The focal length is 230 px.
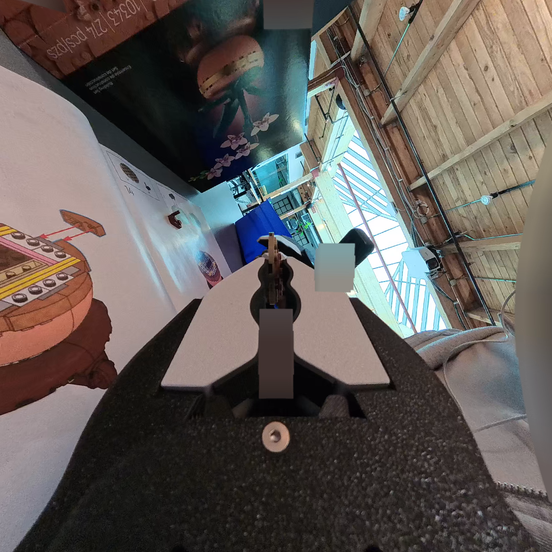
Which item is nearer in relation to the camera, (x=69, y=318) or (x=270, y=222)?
(x=69, y=318)

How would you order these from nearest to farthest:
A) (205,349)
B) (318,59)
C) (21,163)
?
(205,349) → (21,163) → (318,59)

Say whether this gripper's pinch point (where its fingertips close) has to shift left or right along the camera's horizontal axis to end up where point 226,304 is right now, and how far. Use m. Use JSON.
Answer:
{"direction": "left", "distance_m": 0.020}

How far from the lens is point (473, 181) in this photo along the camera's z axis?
124.09 inches

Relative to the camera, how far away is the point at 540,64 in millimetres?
2049

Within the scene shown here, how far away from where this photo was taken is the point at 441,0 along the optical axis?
2579mm

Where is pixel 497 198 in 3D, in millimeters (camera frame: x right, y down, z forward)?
(2819, -982, 2947)

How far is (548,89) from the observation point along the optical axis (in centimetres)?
206.8

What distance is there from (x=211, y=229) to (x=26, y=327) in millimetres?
294

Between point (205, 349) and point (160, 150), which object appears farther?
point (160, 150)

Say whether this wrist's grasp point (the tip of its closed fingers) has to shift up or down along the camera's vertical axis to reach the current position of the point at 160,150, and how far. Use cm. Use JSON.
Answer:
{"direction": "up", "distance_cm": 12.9}

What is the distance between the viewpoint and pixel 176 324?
0.084 m

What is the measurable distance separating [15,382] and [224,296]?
0.065 meters

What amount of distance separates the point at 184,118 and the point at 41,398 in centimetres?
25.0

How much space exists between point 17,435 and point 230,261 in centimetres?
32.3

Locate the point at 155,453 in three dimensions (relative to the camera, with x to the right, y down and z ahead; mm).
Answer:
(-25, 36, 47)

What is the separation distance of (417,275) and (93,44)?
15.203ft

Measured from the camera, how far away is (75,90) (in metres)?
0.165

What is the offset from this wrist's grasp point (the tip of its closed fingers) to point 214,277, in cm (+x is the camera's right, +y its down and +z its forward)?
(-7.2, 1.0, 12.9)

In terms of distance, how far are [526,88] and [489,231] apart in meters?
1.682

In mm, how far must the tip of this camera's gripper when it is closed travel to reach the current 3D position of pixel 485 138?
3535

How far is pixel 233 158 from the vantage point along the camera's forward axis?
0.332 metres

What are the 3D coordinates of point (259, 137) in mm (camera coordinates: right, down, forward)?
(-22, -185, 309)

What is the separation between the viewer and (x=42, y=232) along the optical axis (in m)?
0.092

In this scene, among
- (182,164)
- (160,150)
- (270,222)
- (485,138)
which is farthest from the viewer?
(485,138)

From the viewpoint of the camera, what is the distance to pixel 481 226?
3349 mm
